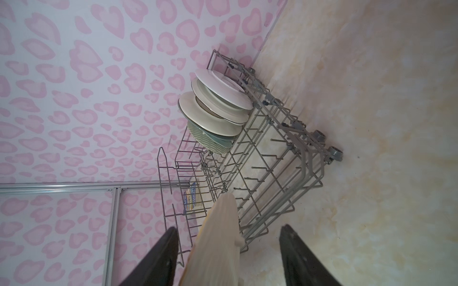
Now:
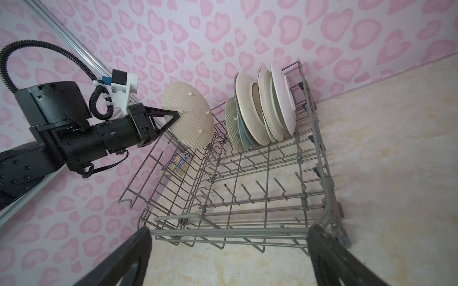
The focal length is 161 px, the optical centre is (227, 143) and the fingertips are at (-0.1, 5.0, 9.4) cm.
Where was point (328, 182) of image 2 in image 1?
[298, 126]
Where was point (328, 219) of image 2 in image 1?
[308, 159]
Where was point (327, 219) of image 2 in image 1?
[308, 160]
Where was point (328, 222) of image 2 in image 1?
[311, 157]
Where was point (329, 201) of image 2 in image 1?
[306, 139]
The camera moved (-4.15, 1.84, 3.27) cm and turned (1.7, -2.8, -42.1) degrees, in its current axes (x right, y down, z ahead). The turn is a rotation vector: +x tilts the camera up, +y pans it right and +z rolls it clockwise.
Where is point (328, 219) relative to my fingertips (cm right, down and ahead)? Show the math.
Match in image 1: (308, 159)
Lens distortion: small
With the camera's turn undone = (308, 159) rotated by (-1.7, 2.8, 42.1) degrees = (283, 218)
Parallax in x = 283 - 328 = -45 px
Pixels from centre = 283 - 227 = 56 px
Depth = (focal length × move right - pixels from centre × move ahead) / parallax = (161 × (-4.15) - 56 × 3.27) / (-45) = (-668.15 - 183.12) / (-45) = -851.27 / (-45) = 18.9 cm
Right of the camera ≈ 11.8 cm
Down from the camera ≈ 8.3 cm
Offset = (right, down, depth) - fingertips = (11.8, 8.3, 18.9) - (-0.1, 5.0, 9.4) = (11.9, 3.3, 9.5) cm
Between the fingers? no
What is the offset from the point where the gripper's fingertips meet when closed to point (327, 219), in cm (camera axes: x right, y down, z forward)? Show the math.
Match in image 1: (308, 160)
Lens distortion: small
With the camera's turn undone = (308, 160) rotated by (-1.7, 2.8, 42.1) degrees = (283, 219)
Parallax in x = 283 - 327 = -44 px
Pixels from centre = 283 - 227 = 56 px
Depth = (focal length × move right - pixels from centre × move ahead) / parallax = (161 × (-4.15) - 56 × 3.27) / (-44) = (-668.15 - 183.12) / (-44) = -851.27 / (-44) = 19.3 cm
Right of the camera ≈ 12.1 cm
Down from the camera ≈ 8.6 cm
Offset = (right, down, depth) - fingertips = (12.1, 8.6, 19.3) - (-0.1, 5.0, 9.4) = (12.2, 3.6, 9.9) cm
Between the fingers? no
